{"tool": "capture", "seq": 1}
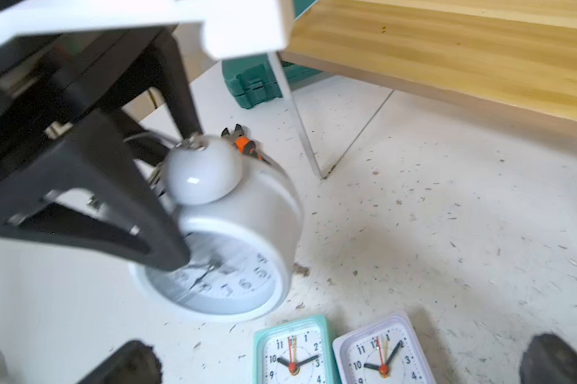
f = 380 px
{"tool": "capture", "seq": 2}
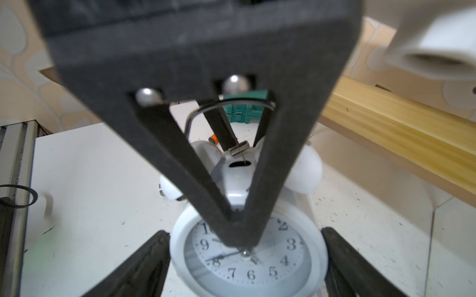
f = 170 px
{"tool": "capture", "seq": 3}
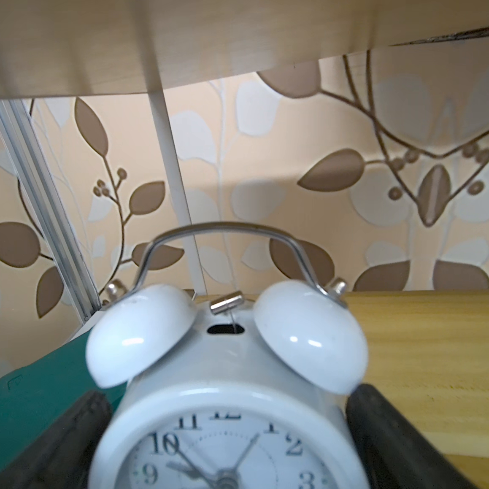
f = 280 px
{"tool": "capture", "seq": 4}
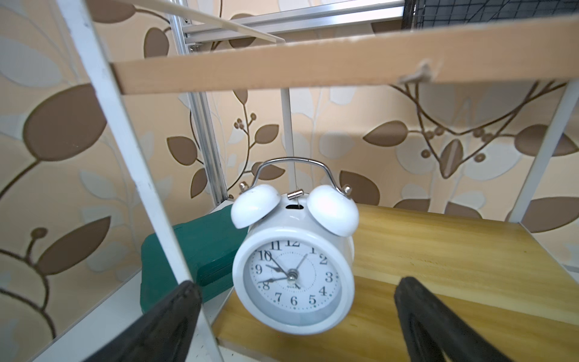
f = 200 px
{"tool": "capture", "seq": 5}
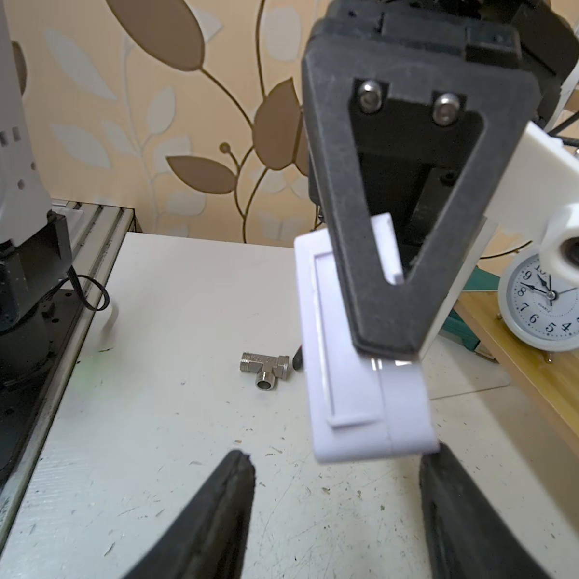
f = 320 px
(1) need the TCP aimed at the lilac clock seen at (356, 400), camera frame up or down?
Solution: up
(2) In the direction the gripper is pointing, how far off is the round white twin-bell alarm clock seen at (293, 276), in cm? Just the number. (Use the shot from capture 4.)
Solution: 3.6
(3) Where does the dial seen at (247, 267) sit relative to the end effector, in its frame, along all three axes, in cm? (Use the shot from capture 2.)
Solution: right 0.2, down 1.5 and back 0.5
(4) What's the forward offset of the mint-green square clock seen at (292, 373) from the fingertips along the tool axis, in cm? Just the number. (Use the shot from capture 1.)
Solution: 11.6
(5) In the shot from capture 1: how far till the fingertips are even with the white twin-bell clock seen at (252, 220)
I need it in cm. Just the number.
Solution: 8.0
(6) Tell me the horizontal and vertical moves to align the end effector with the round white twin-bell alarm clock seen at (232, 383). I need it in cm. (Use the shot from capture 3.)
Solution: right 0.2 and up 2.7
